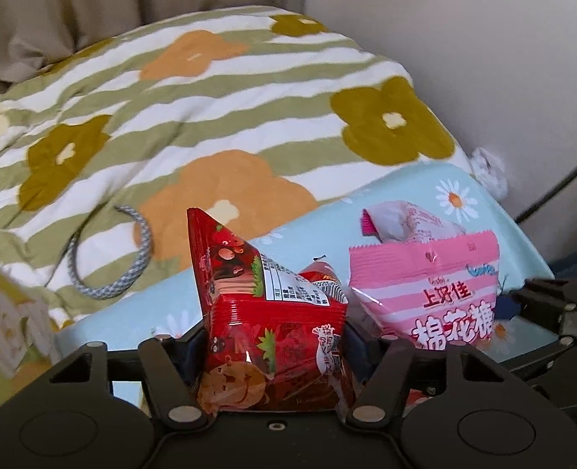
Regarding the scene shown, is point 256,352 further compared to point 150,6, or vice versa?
point 150,6

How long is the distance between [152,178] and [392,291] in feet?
1.50

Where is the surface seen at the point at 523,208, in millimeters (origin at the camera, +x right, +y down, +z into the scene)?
(657, -85, 687)

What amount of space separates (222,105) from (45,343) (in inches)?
22.54

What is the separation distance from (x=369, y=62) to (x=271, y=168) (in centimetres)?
46.0

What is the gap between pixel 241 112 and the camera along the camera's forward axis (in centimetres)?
60.1

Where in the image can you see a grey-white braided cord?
(145,247)

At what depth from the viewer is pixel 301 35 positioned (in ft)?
2.58

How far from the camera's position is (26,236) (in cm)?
40.5

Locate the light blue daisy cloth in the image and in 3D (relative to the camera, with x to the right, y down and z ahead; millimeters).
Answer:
(470, 198), at (195, -41, 291)

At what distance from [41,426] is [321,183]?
1.660 feet

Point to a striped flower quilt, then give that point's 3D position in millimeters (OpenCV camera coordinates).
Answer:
(199, 102), at (-184, -281, 595)

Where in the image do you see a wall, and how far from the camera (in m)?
(491, 47), 0.556 m

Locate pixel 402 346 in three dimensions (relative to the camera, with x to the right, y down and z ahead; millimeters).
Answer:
(38, 36, 93)

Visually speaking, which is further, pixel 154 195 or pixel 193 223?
pixel 154 195

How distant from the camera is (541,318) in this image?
0.489 feet

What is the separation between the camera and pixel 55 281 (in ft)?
1.25

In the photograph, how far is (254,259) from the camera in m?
0.13

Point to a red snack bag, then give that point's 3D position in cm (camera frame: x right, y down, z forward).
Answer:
(266, 319), at (-0.8, 3.2, 11.5)

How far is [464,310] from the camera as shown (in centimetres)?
15.1

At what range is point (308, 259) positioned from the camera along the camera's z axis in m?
0.24

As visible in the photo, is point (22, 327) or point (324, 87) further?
point (324, 87)
